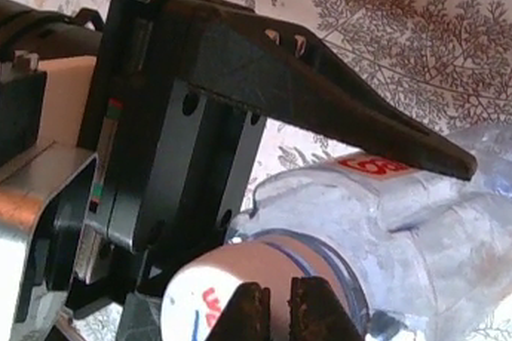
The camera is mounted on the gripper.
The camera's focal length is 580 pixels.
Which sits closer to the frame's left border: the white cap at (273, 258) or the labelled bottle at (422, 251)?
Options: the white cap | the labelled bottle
the white cap
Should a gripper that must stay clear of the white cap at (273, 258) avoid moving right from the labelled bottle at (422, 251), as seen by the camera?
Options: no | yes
no
